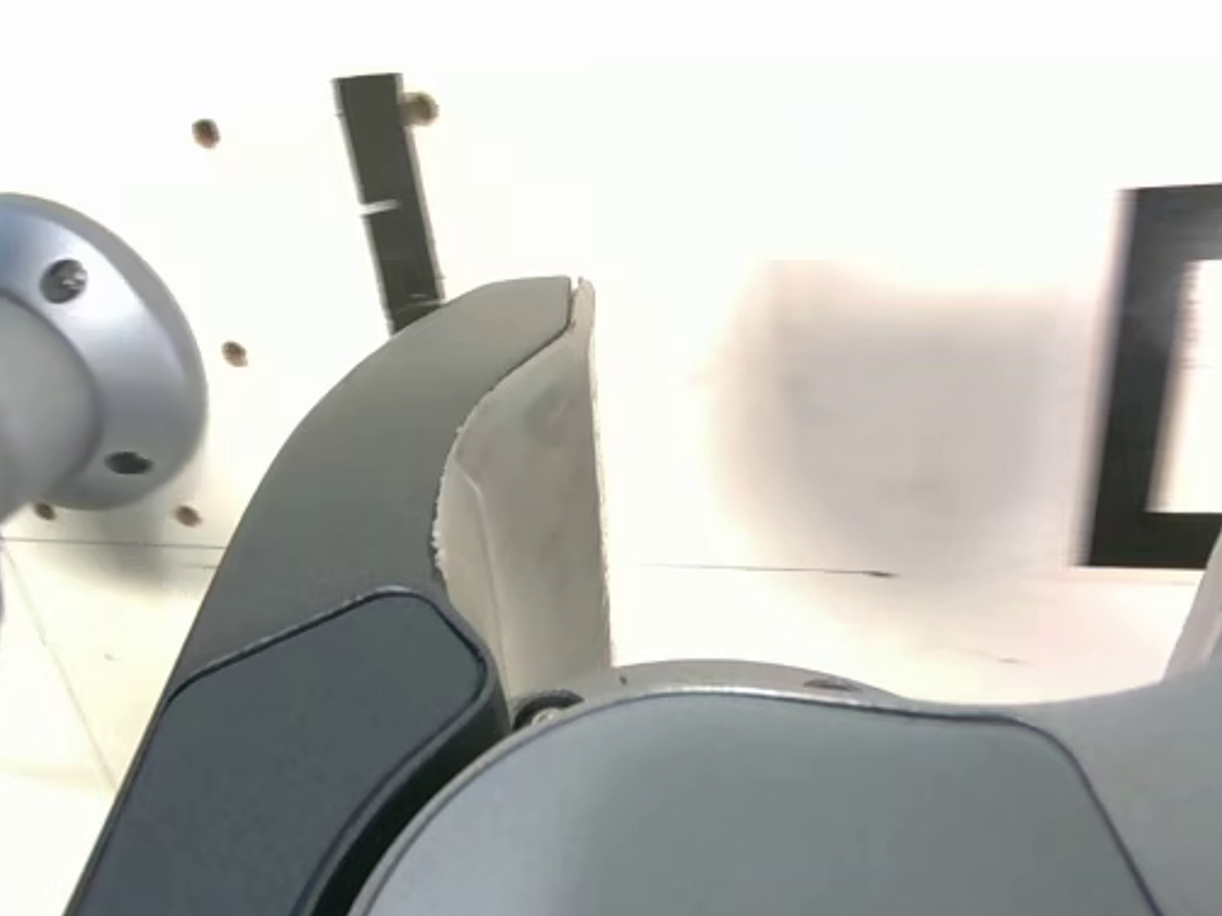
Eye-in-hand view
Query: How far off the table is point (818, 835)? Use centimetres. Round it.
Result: about 20 cm
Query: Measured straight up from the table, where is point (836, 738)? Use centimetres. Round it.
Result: about 19 cm
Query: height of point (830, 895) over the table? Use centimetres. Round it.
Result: about 20 cm
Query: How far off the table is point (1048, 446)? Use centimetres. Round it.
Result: about 0 cm
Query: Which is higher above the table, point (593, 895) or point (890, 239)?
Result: point (593, 895)
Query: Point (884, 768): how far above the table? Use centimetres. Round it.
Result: about 19 cm
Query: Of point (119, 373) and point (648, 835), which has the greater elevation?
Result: point (648, 835)
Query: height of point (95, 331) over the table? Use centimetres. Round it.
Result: about 2 cm
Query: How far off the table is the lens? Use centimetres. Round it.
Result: about 24 cm
